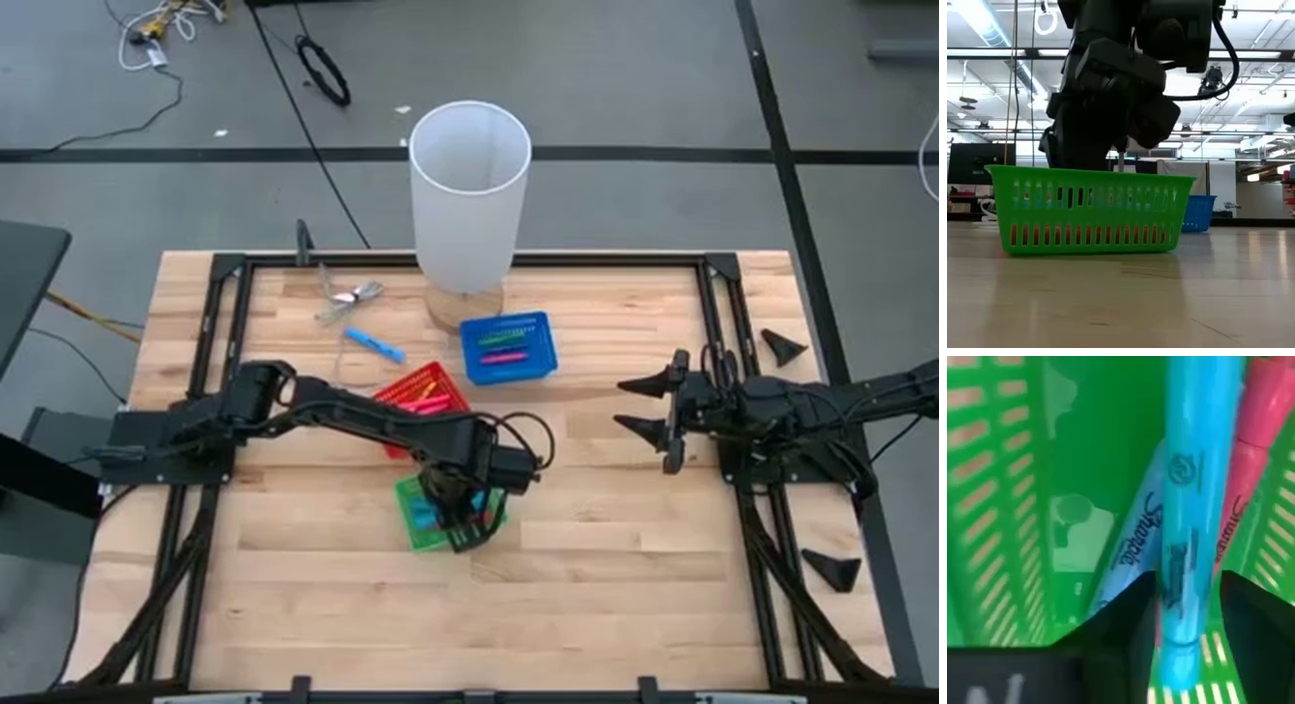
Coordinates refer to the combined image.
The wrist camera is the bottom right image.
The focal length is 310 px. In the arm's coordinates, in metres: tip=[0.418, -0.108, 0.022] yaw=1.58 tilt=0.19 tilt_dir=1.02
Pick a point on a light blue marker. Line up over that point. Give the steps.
Light blue marker: at (1179, 500)
Going straight down, the gripper lands at: (1191, 587)
Offset right in the picture ~ -0.009 m
Offset up in the picture ~ 0.038 m
Picture right, in the arm's axes = (cos(yaw), sin(yaw)) = (cos(1.58), sin(1.58)) = (-0.009, 1.000)
Picture up, in the arm's axes = (-sin(yaw), cos(yaw)) = (-1.000, -0.009)
Move = offset right * picture right + offset up * picture up = -0.009 * (-0.009, 1.000) + 0.038 * (-1.000, -0.009) = (-0.038, -0.009) m
Target = tip + move = (0.418, -0.108) + (-0.038, -0.009) = (0.380, -0.117) m
Length of the move = sqrt((-0.038)**2 + (-0.009)**2) = 0.039 m
Lined up before moving (within 0.02 m)? 0.039 >= 0.02, so no
